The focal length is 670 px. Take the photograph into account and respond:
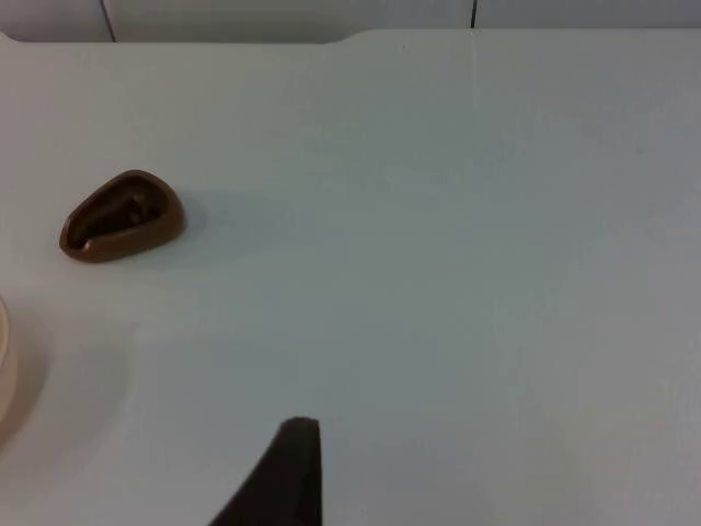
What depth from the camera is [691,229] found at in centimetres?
52.7

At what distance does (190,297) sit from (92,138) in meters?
0.23

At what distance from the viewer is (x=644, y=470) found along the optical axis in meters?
0.40

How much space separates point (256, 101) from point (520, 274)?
32.0 cm

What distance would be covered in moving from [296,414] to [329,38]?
48.1cm

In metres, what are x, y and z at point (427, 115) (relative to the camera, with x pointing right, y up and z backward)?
(0.074, 0.158, -0.634)

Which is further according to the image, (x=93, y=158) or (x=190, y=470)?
(x=93, y=158)

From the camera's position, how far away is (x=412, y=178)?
1.893 ft

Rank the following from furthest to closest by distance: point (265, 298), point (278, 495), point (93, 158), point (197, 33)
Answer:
point (197, 33) → point (93, 158) → point (265, 298) → point (278, 495)

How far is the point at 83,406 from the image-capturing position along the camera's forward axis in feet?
1.45

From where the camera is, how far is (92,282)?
0.51 meters

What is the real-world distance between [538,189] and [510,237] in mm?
63

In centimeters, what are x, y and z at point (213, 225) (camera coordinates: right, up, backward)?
(-11.2, 4.7, -54.7)

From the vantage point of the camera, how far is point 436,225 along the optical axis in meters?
0.54

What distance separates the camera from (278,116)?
0.64 meters

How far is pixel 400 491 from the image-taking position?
0.40 m

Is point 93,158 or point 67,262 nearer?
point 67,262

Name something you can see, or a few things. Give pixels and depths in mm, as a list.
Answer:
- cup (122, 215): 525 mm
